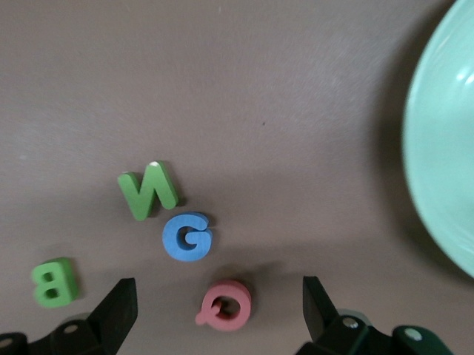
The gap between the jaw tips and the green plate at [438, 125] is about 16 centimetres.
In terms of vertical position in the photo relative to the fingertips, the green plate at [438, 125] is further up.
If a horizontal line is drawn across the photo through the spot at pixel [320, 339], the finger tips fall above it.
